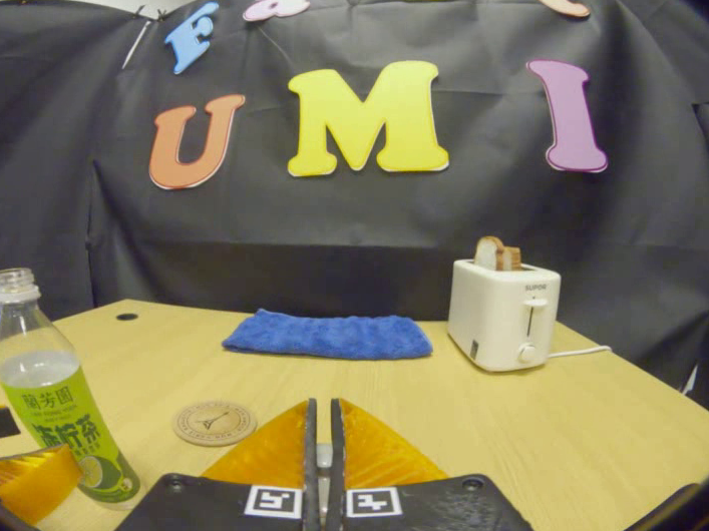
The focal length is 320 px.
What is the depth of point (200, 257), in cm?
77.6
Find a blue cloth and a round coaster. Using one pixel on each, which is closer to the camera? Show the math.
Blue cloth: at (354, 337), depth ≈ 54.2 cm
Round coaster: at (217, 422), depth ≈ 28.4 cm
Compare the depths: 28.4 < 54.2
Answer: round coaster
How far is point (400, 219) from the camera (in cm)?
64.1
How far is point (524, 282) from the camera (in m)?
0.373
